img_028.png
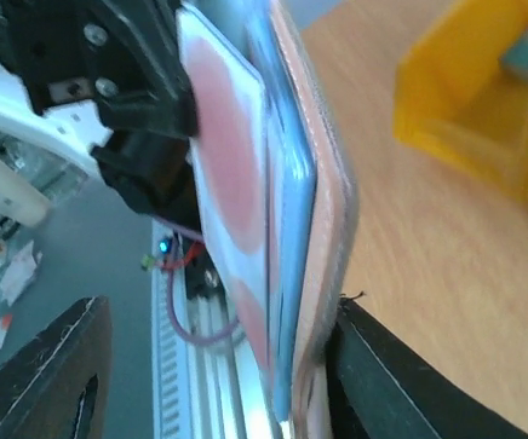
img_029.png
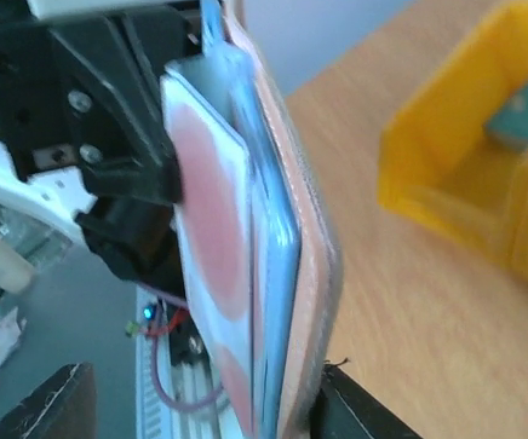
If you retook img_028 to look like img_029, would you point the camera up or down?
Up.
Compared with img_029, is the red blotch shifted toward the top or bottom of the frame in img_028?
Top.
